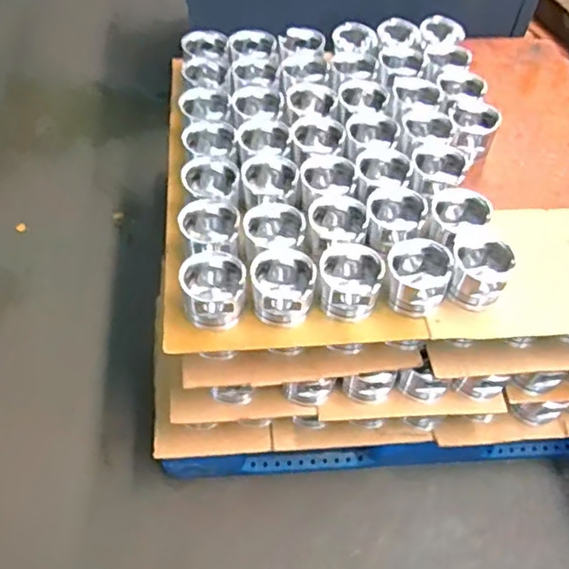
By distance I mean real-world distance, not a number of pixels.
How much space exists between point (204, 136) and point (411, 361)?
2.088 feet

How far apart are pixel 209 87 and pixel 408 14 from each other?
77.3 cm

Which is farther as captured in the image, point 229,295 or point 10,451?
point 10,451

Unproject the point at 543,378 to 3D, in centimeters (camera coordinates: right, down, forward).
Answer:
(53.3, 19.4, 124.7)

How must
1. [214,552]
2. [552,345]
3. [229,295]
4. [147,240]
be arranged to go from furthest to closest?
[147,240]
[214,552]
[552,345]
[229,295]

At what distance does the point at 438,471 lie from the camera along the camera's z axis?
145.7 cm

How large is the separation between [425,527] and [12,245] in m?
1.372

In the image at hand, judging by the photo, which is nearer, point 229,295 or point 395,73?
point 229,295

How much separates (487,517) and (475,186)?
2.459ft

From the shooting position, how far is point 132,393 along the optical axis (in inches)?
57.87

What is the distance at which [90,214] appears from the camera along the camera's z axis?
184.5cm

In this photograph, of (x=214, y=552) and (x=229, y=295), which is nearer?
(x=229, y=295)

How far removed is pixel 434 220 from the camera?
1.169 metres

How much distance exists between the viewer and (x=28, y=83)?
2099mm

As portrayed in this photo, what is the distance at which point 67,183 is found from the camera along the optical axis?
1.893 meters

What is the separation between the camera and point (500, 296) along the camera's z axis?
3.691 ft

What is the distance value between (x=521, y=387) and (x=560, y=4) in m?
1.779

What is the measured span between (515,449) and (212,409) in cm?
74.4

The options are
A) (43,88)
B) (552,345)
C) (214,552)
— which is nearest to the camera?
(552,345)

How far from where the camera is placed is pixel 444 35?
1.546 m

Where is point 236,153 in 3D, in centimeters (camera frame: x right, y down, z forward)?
(-10.0, -27.2, 125.8)

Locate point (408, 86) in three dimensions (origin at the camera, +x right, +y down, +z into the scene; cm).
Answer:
(29.0, -46.3, 141.7)

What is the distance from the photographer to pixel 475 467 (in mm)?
1482
